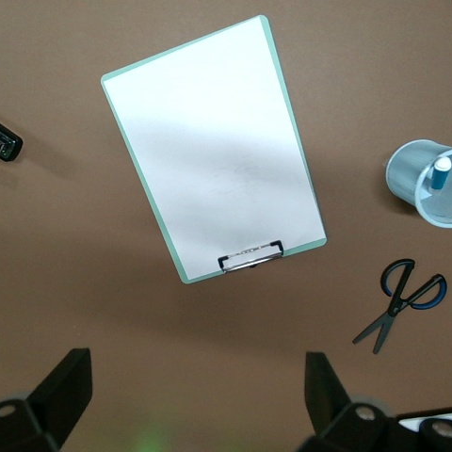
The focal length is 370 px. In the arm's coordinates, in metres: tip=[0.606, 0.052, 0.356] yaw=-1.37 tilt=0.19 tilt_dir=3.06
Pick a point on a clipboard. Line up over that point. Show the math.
Clipboard: pixel (202, 110)
Where the gripper would land: (228, 194)
Offset right in the picture ≈ -0.031 m
Offset up in the picture ≈ 0.112 m
Picture right, in the arm's axes = (cos(yaw), sin(yaw)) = (cos(-1.37), sin(-1.37)) = (0.199, -0.980)
Picture up, in the arm's axes = (-sin(yaw), cos(yaw)) = (0.980, 0.199)
Move = offset right · picture right + offset up · picture up = -0.031 · (0.199, -0.980) + 0.112 · (0.980, 0.199) = (0.104, 0.053) m
Target = tip + move = (0.606, 0.052) + (0.104, 0.053) = (0.710, 0.105) m
Distance to move = √(0.104² + 0.053²) = 0.117 m
Lined up before the move (within 0.02 m)? 0.117 ≥ 0.02, so no
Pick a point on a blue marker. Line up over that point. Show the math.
Blue marker: pixel (443, 162)
Where the gripper would land: (228, 194)
Offset right in the picture ≈ 0.224 m
Offset up in the picture ≈ 0.057 m
Picture right, in the arm's axes = (cos(yaw), sin(yaw)) = (cos(-1.37), sin(-1.37)) = (0.199, -0.980)
Picture up, in the arm's axes = (-sin(yaw), cos(yaw)) = (0.980, 0.199)
Move = offset right · picture right + offset up · picture up = 0.224 · (0.199, -0.980) + 0.057 · (0.980, 0.199) = (0.100, -0.208) m
Target = tip + move = (0.606, 0.052) + (0.100, -0.208) = (0.706, -0.156) m
Distance to move = √(0.100² + (-0.208)²) = 0.231 m
Lined up before the move (within 0.02 m)? 0.231 ≥ 0.02, so no
